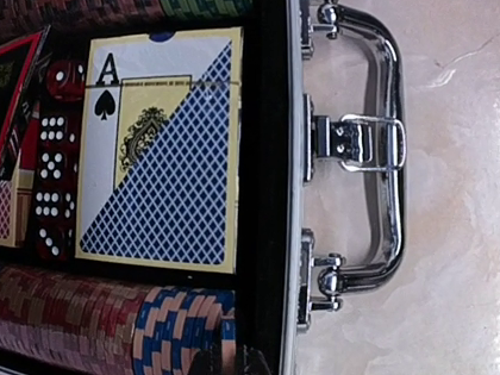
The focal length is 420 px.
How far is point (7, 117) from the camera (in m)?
0.161
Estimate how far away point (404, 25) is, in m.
0.162
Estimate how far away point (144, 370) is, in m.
0.126
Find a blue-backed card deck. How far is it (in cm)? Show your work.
Pixel: (157, 185)
Edge pixels: (155, 264), (163, 35)
Size in the image = √((163 − 155)² + (264 − 35)²) = 229 px
True size ≈ 8.7 cm
Depth = focal length × true size ÷ size in the image = 420 × 8.7 ÷ 229 = 16.0 cm
